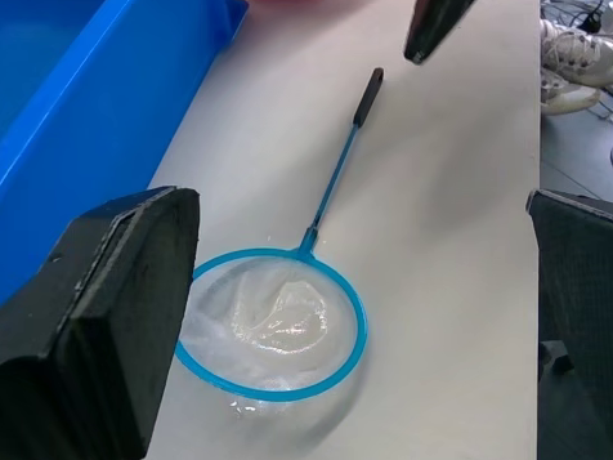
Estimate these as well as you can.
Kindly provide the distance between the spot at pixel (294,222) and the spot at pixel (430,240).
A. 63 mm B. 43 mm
A
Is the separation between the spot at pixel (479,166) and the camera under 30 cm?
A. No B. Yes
B
